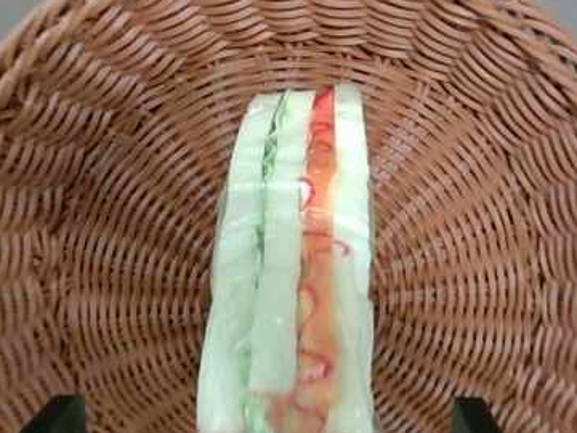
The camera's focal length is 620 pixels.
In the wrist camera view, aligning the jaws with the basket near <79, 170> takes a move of 9.2 cm left and 5.0 cm up.
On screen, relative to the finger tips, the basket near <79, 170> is higher.
